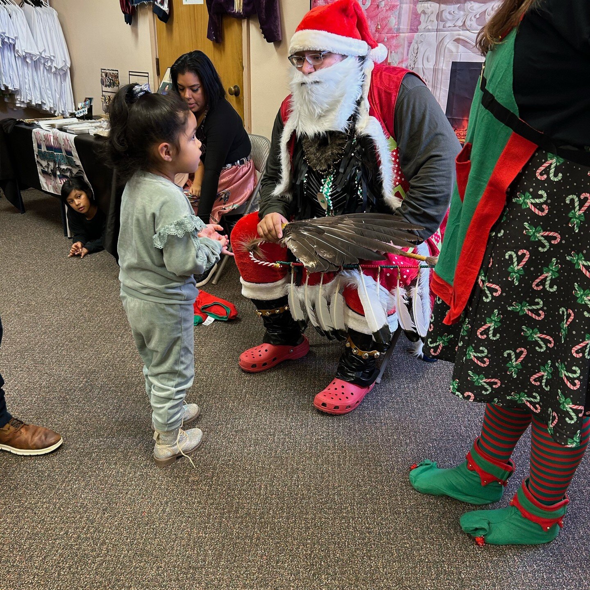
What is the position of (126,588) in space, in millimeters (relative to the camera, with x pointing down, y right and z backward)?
(666, -381, -1079)

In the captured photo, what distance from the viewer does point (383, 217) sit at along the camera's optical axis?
141 centimetres

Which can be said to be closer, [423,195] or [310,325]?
[423,195]

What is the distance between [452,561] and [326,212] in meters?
1.05

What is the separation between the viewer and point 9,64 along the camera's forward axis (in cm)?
400

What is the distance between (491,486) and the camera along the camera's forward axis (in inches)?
49.5

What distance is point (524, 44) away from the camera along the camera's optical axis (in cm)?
78

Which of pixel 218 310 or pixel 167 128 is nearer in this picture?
pixel 167 128

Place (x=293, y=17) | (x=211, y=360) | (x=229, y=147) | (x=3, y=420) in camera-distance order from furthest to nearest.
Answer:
(x=293, y=17), (x=229, y=147), (x=211, y=360), (x=3, y=420)

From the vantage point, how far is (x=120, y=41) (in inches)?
161

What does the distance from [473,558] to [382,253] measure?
82 centimetres

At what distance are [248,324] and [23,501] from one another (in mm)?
1162

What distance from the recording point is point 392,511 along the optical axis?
1.28 metres

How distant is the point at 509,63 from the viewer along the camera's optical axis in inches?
31.5

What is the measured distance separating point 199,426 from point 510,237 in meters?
1.14

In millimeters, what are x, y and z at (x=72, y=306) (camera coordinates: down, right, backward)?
(56, -1107, -2373)

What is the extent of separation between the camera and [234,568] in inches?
44.1

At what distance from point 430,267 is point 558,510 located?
0.76 meters

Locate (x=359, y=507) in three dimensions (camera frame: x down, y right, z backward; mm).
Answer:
(575, 173, -1288)

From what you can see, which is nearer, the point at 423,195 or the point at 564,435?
the point at 564,435

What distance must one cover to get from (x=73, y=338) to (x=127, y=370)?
0.39 metres

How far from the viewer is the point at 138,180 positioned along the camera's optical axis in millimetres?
1196

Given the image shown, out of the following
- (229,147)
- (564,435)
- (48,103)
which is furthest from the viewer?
(48,103)
